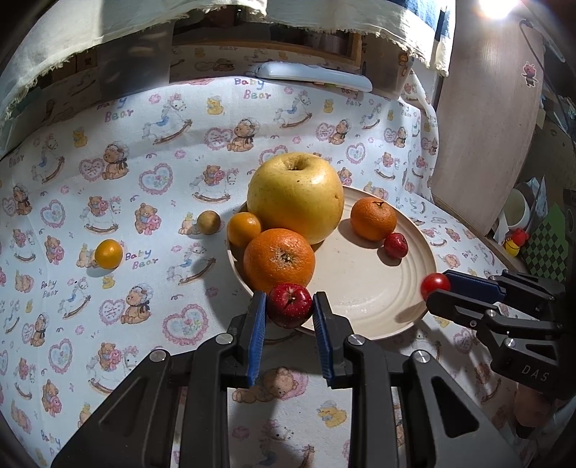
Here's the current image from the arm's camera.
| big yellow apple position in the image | (295,196) |
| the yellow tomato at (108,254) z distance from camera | 152 millimetres. |
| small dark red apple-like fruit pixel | (290,305) |
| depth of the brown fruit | 203 millimetres. |
